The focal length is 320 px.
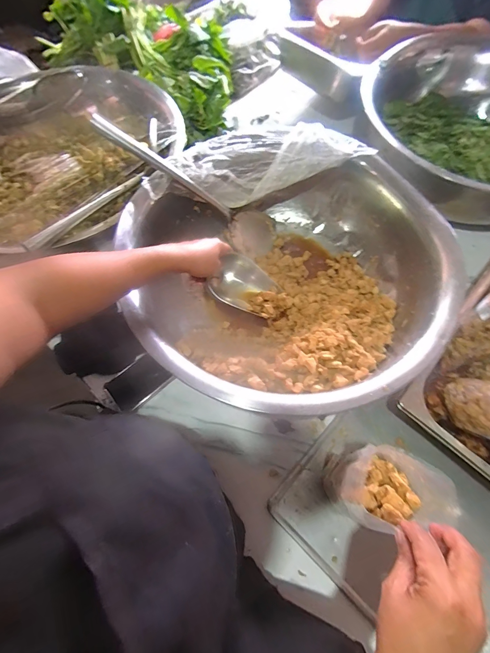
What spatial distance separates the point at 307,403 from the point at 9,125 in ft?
2.949

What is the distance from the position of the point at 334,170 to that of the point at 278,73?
631mm

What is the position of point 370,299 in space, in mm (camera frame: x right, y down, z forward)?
(248, -53, 635)

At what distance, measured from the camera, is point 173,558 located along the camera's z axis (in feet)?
0.783

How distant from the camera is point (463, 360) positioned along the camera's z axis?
55.7 cm

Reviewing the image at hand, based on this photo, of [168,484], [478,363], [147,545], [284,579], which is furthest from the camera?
[478,363]

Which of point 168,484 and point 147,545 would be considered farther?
point 168,484

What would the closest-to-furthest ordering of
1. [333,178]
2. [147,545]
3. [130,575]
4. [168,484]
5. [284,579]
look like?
1. [130,575]
2. [147,545]
3. [168,484]
4. [284,579]
5. [333,178]

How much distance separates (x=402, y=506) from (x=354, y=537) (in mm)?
175

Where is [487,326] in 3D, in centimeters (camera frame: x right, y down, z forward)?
(38.1, 0.0, 50.3)

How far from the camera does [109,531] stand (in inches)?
7.91

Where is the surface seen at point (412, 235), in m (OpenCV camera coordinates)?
(0.310, -0.168, 0.592)

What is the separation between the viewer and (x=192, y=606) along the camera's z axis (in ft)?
0.762

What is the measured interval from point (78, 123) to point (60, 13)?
470 mm

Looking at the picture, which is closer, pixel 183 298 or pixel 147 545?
pixel 147 545

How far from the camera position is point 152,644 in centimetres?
19.2

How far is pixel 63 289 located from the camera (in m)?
0.349

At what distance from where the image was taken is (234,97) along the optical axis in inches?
40.01

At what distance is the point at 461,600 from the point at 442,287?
1.328 feet

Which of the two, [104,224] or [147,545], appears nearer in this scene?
[147,545]

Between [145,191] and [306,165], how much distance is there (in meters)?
0.316

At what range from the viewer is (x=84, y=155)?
674 mm

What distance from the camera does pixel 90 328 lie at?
0.672m
